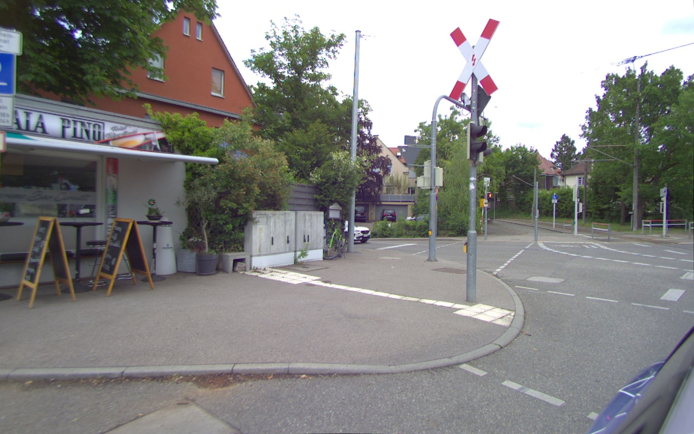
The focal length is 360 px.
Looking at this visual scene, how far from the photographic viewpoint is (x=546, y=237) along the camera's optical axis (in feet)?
73.7

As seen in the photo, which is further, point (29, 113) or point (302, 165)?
point (302, 165)

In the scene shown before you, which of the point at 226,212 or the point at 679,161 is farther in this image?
the point at 679,161

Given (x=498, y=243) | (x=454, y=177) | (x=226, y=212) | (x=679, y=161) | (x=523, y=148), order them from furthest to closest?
(x=523, y=148) > (x=679, y=161) > (x=454, y=177) > (x=498, y=243) > (x=226, y=212)

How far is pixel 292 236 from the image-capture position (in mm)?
9557

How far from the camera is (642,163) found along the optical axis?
3374 cm

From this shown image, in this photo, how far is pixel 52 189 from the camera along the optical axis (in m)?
6.76

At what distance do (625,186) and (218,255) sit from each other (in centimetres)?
3930

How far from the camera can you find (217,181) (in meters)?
8.05

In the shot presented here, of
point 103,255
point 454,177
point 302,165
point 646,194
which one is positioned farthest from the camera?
point 646,194

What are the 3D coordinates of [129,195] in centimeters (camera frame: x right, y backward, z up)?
(-454, -766, 36)

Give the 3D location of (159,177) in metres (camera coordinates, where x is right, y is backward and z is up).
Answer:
(-4.15, -8.15, 0.78)

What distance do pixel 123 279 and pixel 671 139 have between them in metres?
34.5

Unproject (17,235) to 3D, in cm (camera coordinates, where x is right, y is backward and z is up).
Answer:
(-581, -641, -38)

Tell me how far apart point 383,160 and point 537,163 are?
36.1m

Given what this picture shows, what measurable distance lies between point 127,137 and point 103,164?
710 mm

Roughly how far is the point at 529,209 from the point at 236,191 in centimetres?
6519

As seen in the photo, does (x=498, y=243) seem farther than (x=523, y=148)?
No

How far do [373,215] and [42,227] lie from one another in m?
44.6

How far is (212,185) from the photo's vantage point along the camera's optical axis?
26.3 ft

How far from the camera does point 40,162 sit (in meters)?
7.43

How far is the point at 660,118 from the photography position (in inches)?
1121

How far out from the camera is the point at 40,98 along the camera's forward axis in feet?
21.2
